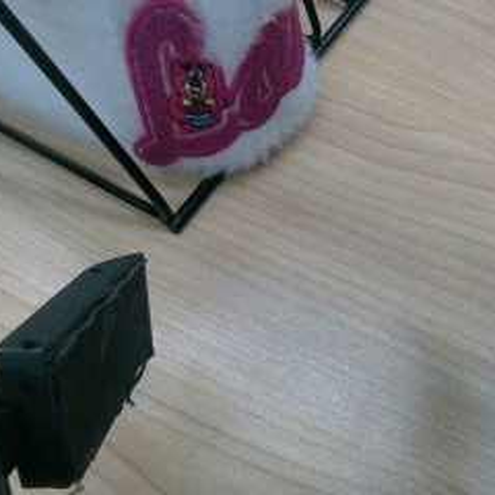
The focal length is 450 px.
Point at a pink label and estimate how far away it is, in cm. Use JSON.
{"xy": [199, 112], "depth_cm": 12.5}
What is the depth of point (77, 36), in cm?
11.0
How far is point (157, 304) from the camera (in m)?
0.129
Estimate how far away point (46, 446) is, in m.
0.062
